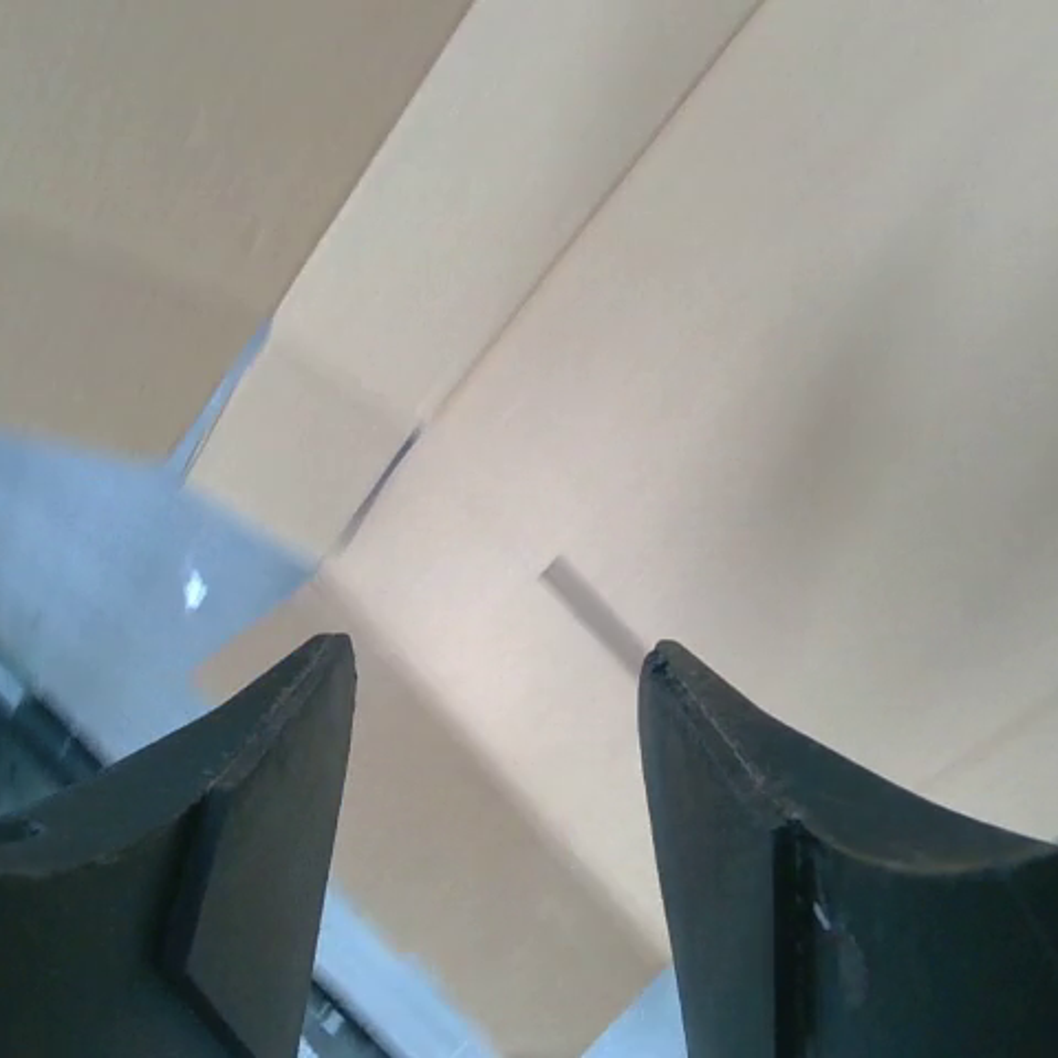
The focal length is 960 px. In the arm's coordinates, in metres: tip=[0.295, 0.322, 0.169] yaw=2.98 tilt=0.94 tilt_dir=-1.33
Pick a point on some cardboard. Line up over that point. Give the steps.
Cardboard: pixel (909, 331)
Spot straight below the gripper: (740, 585)
Gap right in the image: about 0.046 m
Gap up in the image: about 0.070 m
Image right, in the arm's axes = (cos(yaw), sin(yaw)) = (cos(2.98), sin(2.98)) = (-0.987, 0.161)
Image up, in the arm's axes = (-sin(yaw), cos(yaw)) = (-0.161, -0.987)
Move = gap right * image right + gap up * image up = 0.046 * (-0.987, 0.161) + 0.070 * (-0.161, -0.987) = (-0.057, -0.062) m
Goal = tip + move = (0.295, 0.322) + (-0.057, -0.062) = (0.238, 0.260) m
Length of the move = sqrt((-0.057)^2 + (-0.062)^2) = 0.084 m
Lined up before the move (within 0.02 m)? 0.084 >= 0.02, so no
